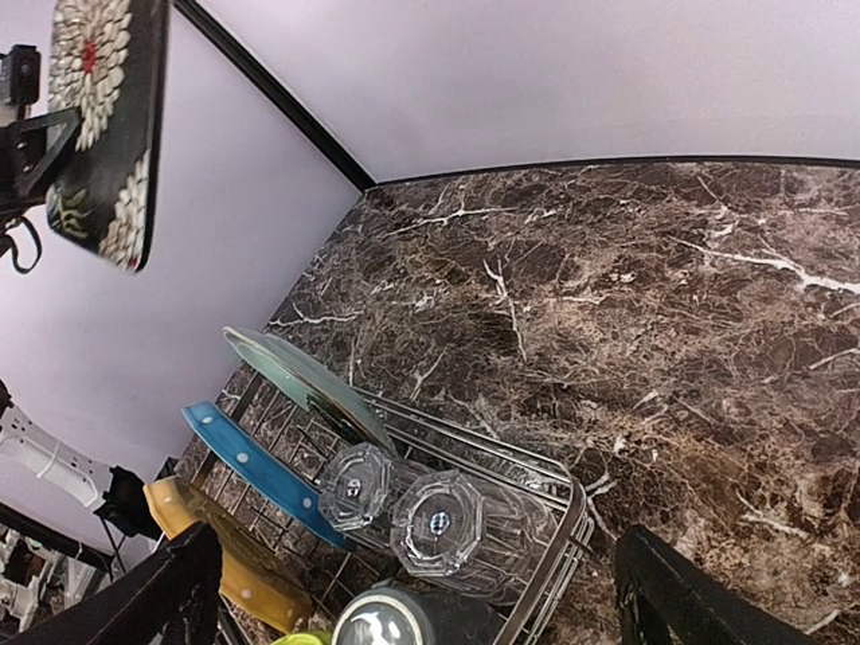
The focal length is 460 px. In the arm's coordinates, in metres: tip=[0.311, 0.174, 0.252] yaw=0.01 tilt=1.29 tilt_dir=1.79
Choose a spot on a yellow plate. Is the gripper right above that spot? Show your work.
Yellow plate: at (258, 581)
Going straight down, the gripper lands at: (638, 615)
Error right in the image ≈ -0.238 m
Error up in the image ≈ 0.038 m
Image right, in the arm's axes = (cos(yaw), sin(yaw)) = (cos(0.01), sin(0.01)) = (1.000, 0.010)
Image up, in the arm's axes = (-sin(yaw), cos(yaw)) = (-0.010, 1.000)
Move = error right × image right + error up × image up = -0.238 × (1.000, 0.010) + 0.038 × (-0.010, 1.000) = (-0.238, 0.036) m
Goal = tip + move = (0.311, 0.174) + (-0.238, 0.036) = (0.073, 0.210) m
Distance to move = √((-0.238)² + 0.036²) = 0.241 m
Lined up (within 0.02 m)? 0.241 ≥ 0.02, so no
